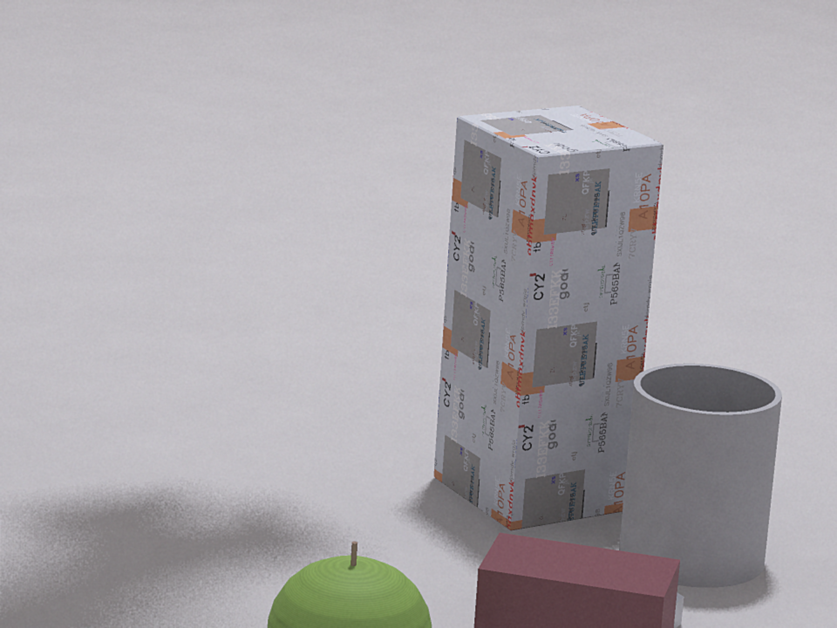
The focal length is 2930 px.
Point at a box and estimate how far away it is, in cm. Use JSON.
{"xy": [545, 311], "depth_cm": 140.2}
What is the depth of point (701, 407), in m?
1.42
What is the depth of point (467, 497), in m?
1.47
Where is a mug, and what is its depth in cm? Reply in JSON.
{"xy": [701, 471], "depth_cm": 136.3}
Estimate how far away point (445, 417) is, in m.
1.48
